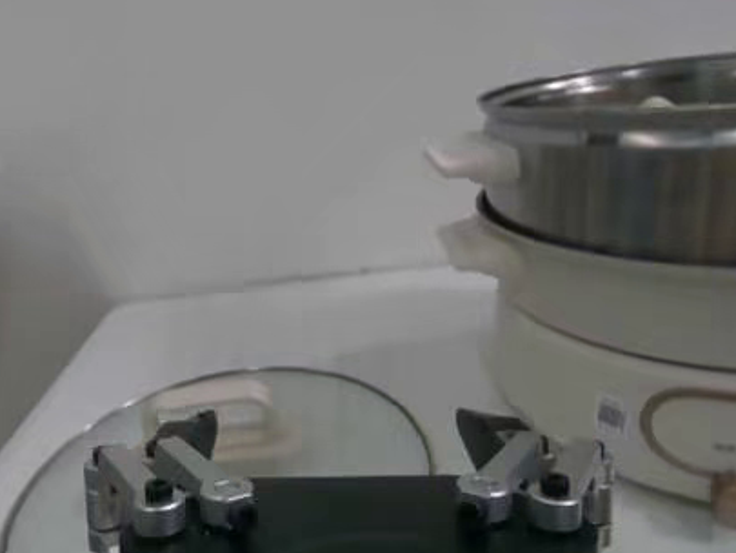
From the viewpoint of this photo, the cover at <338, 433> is 43.4 cm away.
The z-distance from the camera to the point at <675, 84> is 50.5 cm.
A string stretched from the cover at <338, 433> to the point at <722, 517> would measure 23.1 cm.
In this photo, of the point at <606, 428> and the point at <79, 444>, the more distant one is the point at <79, 444>.
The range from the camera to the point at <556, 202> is 33.6 cm.
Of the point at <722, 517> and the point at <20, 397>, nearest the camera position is the point at <722, 517>.
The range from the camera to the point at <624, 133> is 29.3 cm.
